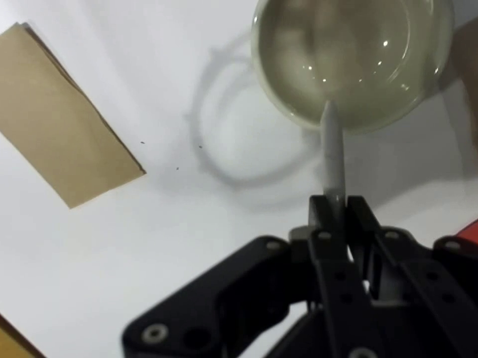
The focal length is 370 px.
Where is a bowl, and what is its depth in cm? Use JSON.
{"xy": [354, 52], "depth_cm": 30.3}
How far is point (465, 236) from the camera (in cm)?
39.3
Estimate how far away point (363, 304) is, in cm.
8.7
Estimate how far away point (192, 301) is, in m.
0.094
